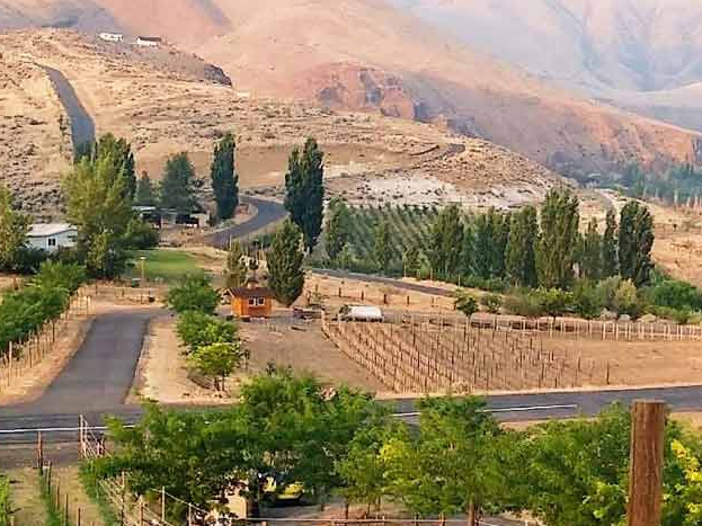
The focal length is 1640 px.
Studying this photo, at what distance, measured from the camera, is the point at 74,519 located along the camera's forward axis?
35542 mm

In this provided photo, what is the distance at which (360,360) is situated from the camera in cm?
6243

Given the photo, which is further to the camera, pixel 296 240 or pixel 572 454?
pixel 296 240

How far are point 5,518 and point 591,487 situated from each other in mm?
13110

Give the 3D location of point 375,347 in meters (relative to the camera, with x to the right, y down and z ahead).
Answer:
(1.00, 3.31, 64.63)

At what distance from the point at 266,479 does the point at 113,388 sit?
17552 millimetres

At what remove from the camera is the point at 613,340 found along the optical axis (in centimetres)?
6824

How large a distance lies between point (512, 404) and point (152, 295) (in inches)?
1233

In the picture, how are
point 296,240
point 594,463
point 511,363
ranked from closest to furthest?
1. point 594,463
2. point 511,363
3. point 296,240

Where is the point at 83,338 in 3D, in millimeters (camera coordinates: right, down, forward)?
(-10067, 2966, 65394)

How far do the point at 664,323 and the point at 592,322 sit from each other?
3.67 meters

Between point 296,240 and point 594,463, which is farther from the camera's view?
point 296,240

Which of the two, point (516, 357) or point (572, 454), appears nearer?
point (572, 454)

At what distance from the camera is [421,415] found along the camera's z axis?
34.3 meters

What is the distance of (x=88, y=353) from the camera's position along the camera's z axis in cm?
6166

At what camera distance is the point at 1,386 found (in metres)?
54.1

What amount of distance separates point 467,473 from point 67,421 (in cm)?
2096

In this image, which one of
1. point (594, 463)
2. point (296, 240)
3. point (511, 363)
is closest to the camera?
point (594, 463)

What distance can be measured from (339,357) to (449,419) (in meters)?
30.6

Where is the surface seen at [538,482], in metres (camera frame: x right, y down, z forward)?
(3.18, 3.76, 27.81)

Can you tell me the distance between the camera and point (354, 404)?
36219mm

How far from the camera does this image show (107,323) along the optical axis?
6985 centimetres

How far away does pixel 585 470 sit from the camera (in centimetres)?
2667
